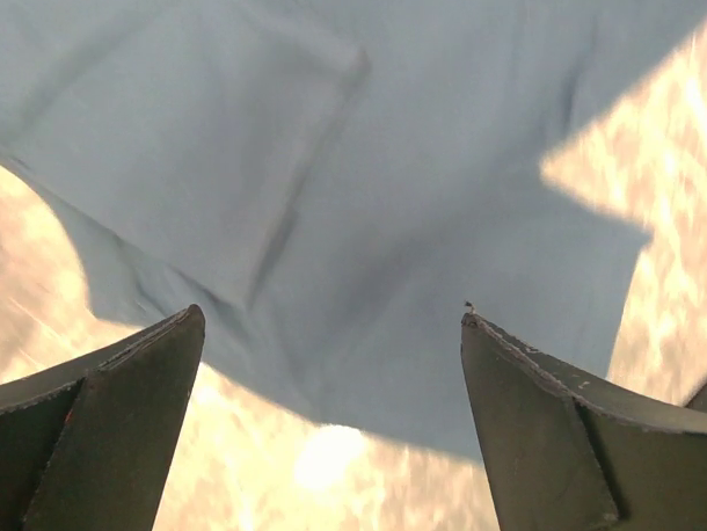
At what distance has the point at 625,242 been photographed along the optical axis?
0.33 m

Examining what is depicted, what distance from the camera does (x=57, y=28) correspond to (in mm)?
304

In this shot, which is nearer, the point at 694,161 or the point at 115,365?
the point at 115,365

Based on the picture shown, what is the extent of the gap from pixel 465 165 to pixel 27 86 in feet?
1.00

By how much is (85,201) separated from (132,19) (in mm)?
129

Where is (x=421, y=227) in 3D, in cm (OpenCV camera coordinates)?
(4.7, -2.6, 31.6)

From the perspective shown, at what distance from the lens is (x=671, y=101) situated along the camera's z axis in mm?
328

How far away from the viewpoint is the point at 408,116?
1.039 ft

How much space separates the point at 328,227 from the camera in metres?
0.31

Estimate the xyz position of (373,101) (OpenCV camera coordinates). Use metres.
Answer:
(0.014, -0.114, 0.315)

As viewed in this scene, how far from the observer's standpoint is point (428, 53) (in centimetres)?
31.8

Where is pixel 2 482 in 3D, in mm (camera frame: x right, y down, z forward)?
(-51, 32, 64)

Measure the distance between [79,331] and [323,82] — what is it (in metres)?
0.24

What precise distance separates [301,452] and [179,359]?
0.21 meters

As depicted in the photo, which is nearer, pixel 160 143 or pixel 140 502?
pixel 140 502

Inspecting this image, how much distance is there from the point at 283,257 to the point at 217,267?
45mm

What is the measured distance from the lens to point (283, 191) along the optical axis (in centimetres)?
31.1

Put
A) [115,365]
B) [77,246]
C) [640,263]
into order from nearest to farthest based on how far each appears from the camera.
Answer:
[115,365]
[77,246]
[640,263]

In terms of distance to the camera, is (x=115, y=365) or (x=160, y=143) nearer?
(x=115, y=365)

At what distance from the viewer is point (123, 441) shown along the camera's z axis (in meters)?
0.10

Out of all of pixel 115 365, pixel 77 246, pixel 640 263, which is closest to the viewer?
pixel 115 365

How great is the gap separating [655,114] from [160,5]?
35.9 centimetres

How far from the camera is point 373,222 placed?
31.4 cm
